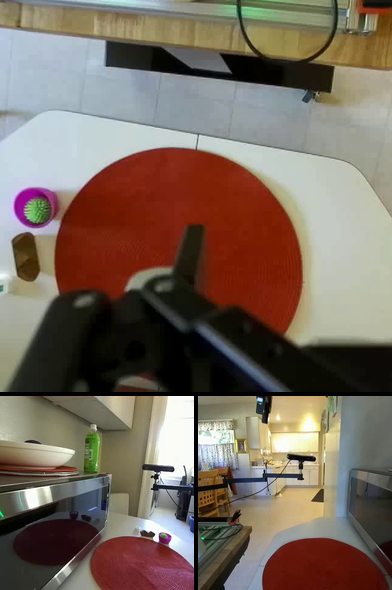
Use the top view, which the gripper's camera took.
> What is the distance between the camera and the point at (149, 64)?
128.0 cm from the camera.
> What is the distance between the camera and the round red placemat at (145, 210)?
67.8 cm from the camera.
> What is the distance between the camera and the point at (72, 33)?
66.4 cm from the camera.
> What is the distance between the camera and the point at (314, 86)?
119.3 cm from the camera.
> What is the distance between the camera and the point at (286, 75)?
119.4 cm from the camera.
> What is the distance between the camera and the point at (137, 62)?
128.4 cm from the camera.
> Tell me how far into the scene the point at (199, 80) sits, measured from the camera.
About 140.0 cm from the camera.
